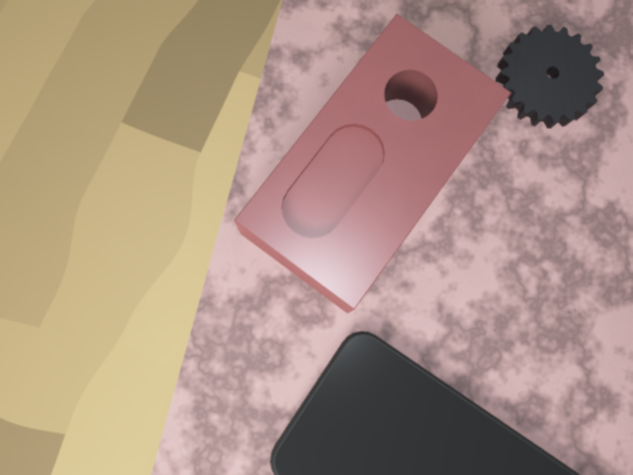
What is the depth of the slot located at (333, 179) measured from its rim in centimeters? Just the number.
0.4

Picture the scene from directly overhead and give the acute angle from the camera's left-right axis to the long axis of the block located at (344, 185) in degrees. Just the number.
54

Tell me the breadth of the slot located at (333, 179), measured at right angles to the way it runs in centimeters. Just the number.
2.6

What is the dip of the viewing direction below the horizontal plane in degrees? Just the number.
80

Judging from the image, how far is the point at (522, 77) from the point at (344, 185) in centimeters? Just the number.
10.9

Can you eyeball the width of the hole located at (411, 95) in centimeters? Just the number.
2.3

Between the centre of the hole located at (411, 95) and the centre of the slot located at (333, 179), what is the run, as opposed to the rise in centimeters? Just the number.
5.1

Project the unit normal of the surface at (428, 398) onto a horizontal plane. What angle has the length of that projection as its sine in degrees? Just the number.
0

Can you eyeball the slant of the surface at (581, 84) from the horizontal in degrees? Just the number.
0

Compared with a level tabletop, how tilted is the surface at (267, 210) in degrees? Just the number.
0

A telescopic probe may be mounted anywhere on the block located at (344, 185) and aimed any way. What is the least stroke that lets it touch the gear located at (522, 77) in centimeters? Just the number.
1.2

